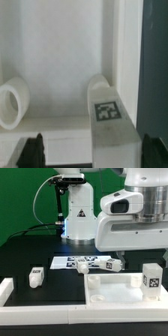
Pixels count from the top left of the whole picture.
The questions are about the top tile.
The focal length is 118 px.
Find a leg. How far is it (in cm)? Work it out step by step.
Position in the image: (109, 114)
Opposite edges: (90, 123), (129, 120)
Size in pixels = √((129 - 90)² + (123 - 120)²) = 39 px
Real size ≈ 3.0 cm
Depth = focal length × real size / size in pixels = 118 × 3.0 / 39 = 9.1 cm
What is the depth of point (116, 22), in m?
0.145
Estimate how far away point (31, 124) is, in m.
0.159
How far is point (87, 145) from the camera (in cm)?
15.3
